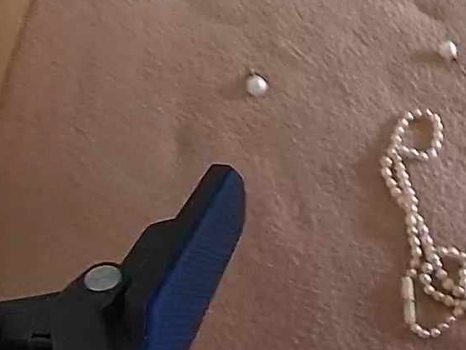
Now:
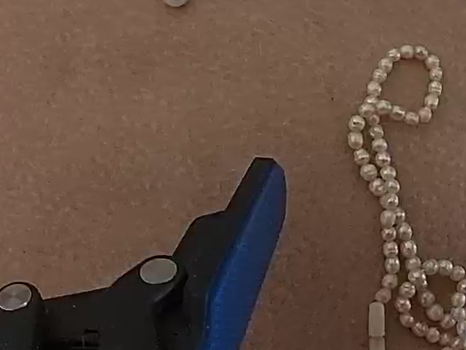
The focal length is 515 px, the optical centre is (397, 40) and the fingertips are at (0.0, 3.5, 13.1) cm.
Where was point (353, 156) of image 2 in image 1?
[385, 183]
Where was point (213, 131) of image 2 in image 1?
[291, 174]
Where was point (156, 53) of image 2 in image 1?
[247, 127]
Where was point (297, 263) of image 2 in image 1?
[351, 255]
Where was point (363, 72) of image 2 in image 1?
[388, 129]
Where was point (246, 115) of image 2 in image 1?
[313, 162]
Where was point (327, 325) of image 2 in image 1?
[372, 296]
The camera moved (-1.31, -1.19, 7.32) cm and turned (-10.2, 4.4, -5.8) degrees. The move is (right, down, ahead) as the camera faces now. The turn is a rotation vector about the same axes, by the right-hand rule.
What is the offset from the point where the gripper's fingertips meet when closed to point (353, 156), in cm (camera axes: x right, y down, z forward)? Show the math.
Same point in image 1: (385, 183)
Lens distortion: small
With the camera's turn undone = (385, 183) rotated by (10.2, -4.4, 5.8) degrees = (337, 85)
Shift in y = 85 − 156 = -71 px
Pixels from centre = 85 − 40 = 45 px
Depth = (focal length × move down − pixels from centre × move ahead) ÷ shift = (515 × (-1.19) − 45 × 7.32) ÷ (-71) = (-612.85 − 329.4) ÷ (-71) = -942.25 ÷ (-71) = 13.3 cm
Right of the camera = (x − centre x) × depth ÷ focal length = (353 − 397) × 13.3 ÷ 515 = -1.1 cm
Down from the camera = (y − centre y) × depth ÷ focal length = (156 − 40) × 13.3 ÷ 515 = 3.0 cm
Offset = (right, down, depth) − fingertips = (-1.1, 3.0, 13.3) − (0.0, 3.5, 13.1) = (-1.1, -0.5, 0.2) cm
Is that point where the fingertips would close? yes
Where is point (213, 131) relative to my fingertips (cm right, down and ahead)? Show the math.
Same point in image 1: (291, 174)
Lens distortion: significant, but it mostly cancels in the depth
With the camera's turn undone = (291, 174) rotated by (10.2, -4.4, 5.8) degrees = (244, 68)
Shift in y = 68 − 131 = -63 px
Pixels from centre = 68 − 40 = 28 px
Depth = (focal length × move down − pixels from centre × move ahead) ÷ shift = (515 × (-1.19) − 28 × 7.32) ÷ (-63) = (-612.85 − 204.96) ÷ (-63) = -817.81 ÷ (-63) = 13.0 cm
Right of the camera ≈ -4.9 cm
Down from the camera ≈ 2.4 cm
Offset = (right, down, depth) − fingertips = (-4.9, 2.4, 13.0) − (0.0, 3.5, 13.1) = (-4.9, -1.1, -0.1) cm
Is that point where the fingertips would close? maybe
